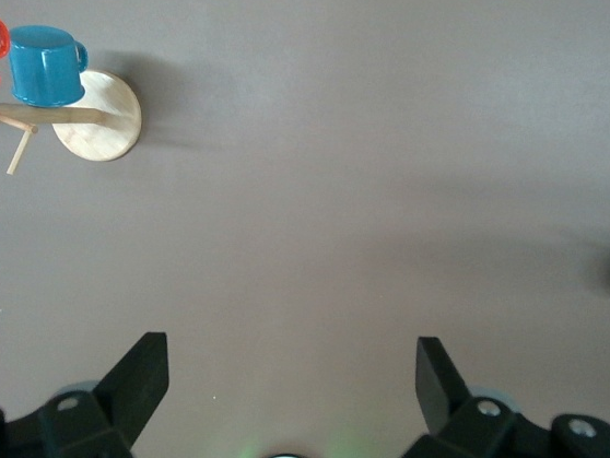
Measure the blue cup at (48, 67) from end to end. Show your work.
True size ≈ 8.9 cm
Edge pixels: (48, 26), (48, 106)
Size in the image = 106 - 26 = 80 px
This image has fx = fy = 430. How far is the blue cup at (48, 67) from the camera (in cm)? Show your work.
Distance from the camera = focal length × true size / size in the image = 430 × 8.9 / 80 = 47.8 cm
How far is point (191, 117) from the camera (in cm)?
61.9
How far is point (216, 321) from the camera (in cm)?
67.6
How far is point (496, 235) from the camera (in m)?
0.638
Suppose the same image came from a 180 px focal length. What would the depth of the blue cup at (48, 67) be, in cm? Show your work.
Distance from the camera = focal length × true size / size in the image = 180 × 8.9 / 80 = 20.0 cm
